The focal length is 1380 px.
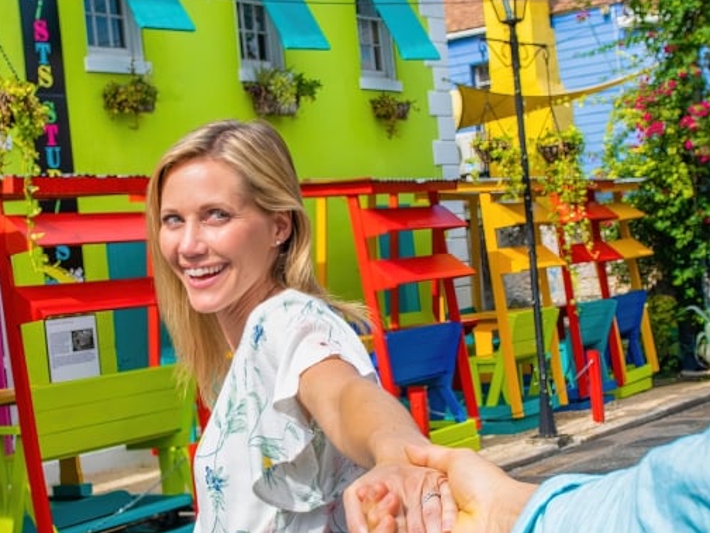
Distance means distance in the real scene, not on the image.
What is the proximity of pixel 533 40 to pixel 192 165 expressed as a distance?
90.4 ft

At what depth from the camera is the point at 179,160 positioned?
2.87 m

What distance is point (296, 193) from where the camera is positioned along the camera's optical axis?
2.89m

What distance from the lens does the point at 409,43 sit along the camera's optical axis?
1984 centimetres

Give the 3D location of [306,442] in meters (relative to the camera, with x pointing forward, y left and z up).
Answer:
(2.44, 0.09, -0.31)

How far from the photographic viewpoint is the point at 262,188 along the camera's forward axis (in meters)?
2.83

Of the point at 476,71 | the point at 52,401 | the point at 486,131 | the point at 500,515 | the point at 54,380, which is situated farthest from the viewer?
the point at 476,71

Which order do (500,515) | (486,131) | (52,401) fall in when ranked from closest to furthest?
1. (500,515)
2. (52,401)
3. (486,131)

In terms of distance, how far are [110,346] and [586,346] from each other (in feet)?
20.2

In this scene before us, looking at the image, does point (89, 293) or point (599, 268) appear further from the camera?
point (599, 268)

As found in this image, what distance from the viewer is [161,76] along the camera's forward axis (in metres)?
16.7

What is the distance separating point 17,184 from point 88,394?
1685 mm

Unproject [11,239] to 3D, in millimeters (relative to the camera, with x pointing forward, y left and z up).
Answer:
(9773, 2452, 196)

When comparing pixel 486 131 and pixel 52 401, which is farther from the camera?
pixel 486 131

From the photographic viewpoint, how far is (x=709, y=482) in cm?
111

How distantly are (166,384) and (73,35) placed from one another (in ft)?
20.1

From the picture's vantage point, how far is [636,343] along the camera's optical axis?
20060 millimetres

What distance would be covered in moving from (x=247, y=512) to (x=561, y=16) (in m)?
29.8

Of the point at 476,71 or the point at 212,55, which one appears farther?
the point at 476,71

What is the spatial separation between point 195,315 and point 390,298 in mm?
16520

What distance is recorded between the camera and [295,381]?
2.41 metres

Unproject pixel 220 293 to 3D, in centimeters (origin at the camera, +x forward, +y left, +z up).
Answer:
(279, 27, -6)

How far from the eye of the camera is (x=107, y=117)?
15.9m
